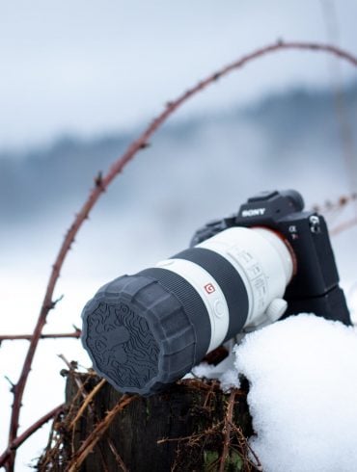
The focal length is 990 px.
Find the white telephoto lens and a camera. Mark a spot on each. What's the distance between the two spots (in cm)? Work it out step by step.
White telephoto lens: pixel (257, 269), depth ≈ 90.4 cm
Camera: pixel (213, 294), depth ≈ 82.9 cm
Difference across the image ≈ 4.6 cm
Depth difference = 90.4 − 82.9 = 7.5 cm
Total distance = √(difference across the image² + depth difference²) = √(4.6² + 7.5²) = 8.8 cm
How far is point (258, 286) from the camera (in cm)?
89.5
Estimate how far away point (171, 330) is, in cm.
76.3
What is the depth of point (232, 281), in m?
0.862
